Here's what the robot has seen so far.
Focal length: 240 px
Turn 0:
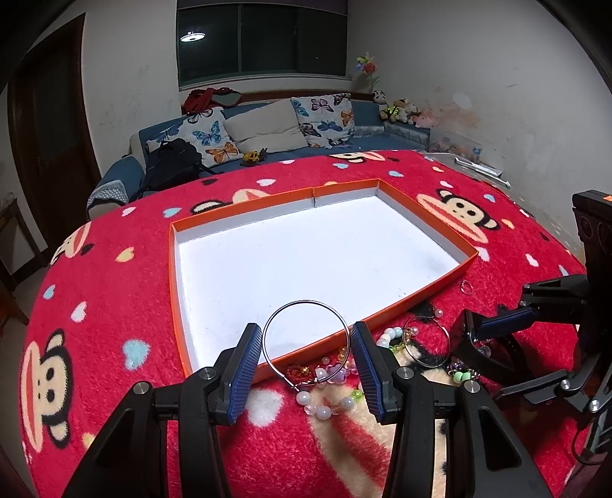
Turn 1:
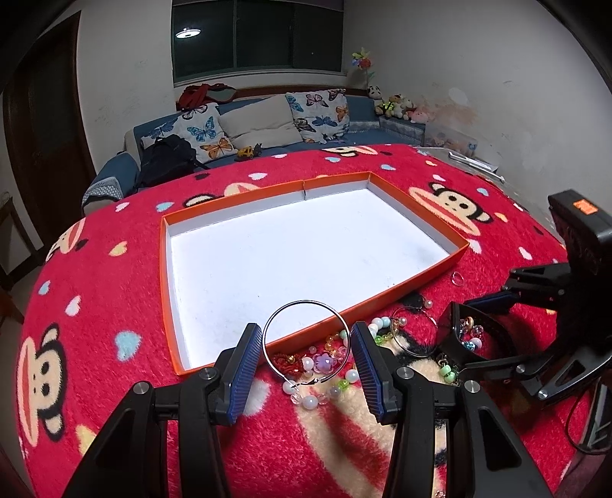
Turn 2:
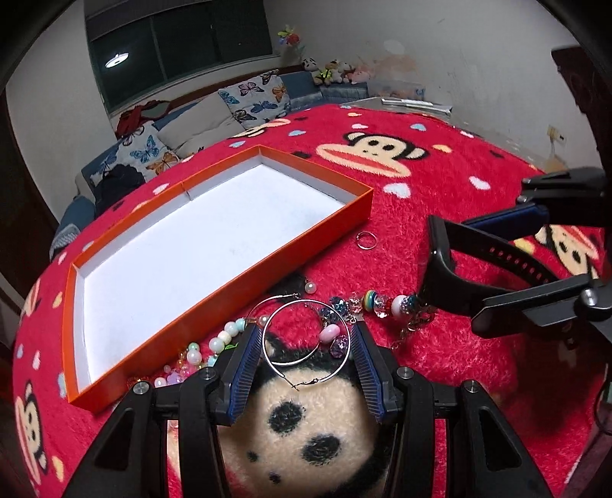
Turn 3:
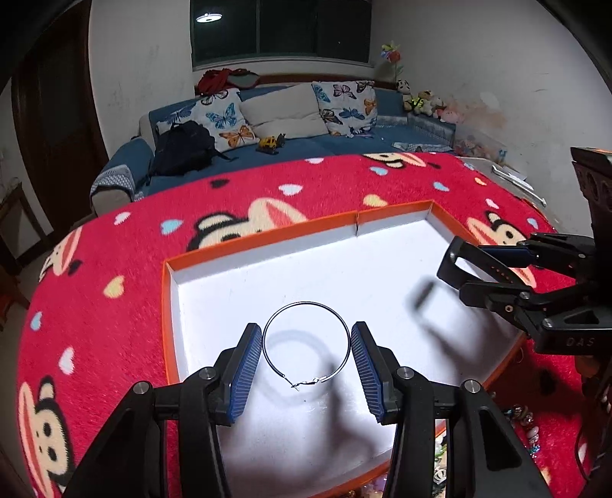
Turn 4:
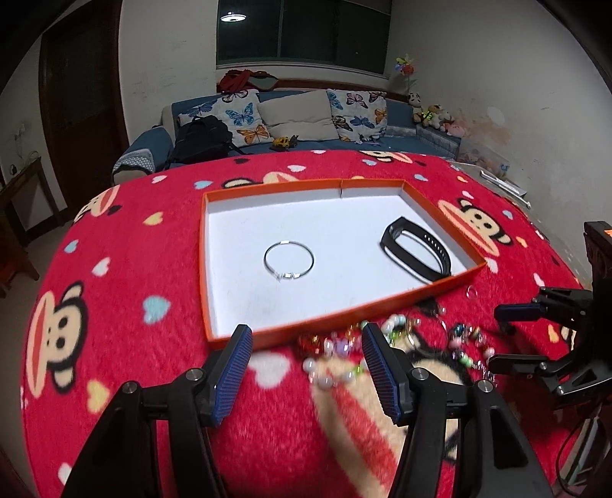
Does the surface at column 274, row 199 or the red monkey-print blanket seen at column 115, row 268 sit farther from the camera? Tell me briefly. Probably the surface at column 274, row 199.
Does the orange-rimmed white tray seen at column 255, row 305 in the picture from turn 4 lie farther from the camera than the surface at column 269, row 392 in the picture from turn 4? yes
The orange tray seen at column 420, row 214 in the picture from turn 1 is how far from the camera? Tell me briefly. About 27.4 cm.
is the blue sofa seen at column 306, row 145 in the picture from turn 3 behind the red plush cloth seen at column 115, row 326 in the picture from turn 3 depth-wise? yes
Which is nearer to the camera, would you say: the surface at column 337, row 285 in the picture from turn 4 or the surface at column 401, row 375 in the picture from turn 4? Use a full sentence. The surface at column 401, row 375 in the picture from turn 4 is nearer the lens.
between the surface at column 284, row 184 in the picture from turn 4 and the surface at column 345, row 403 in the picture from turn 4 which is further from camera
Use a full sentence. The surface at column 284, row 184 in the picture from turn 4 is farther.
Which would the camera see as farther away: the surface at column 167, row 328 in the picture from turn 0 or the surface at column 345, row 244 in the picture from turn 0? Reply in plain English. Probably the surface at column 345, row 244 in the picture from turn 0.
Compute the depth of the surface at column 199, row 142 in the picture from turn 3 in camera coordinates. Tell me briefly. Looks like 105.8 cm.
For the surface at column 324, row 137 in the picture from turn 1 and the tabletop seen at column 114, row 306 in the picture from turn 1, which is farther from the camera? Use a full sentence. The surface at column 324, row 137 in the picture from turn 1 is the more distant one.
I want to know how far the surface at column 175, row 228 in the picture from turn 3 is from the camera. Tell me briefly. 25.1 cm.
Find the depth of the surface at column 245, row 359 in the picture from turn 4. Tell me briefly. It's 10.8 cm away.
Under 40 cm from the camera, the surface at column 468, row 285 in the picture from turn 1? yes
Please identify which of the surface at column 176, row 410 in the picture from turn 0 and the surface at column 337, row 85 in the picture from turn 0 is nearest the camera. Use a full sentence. Pretty sure it's the surface at column 176, row 410 in the picture from turn 0.
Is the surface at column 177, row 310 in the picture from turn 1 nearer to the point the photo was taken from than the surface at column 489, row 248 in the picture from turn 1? yes
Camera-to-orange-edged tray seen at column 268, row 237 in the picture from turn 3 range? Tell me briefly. Roughly 20.2 cm.
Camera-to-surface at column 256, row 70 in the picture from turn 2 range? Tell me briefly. Somewhere near 195.2 cm.
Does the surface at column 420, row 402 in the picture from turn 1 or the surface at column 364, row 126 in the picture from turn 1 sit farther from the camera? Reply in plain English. The surface at column 364, row 126 in the picture from turn 1, I'd say.
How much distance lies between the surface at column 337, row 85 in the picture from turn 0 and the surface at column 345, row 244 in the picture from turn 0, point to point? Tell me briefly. They're about 297.3 cm apart.
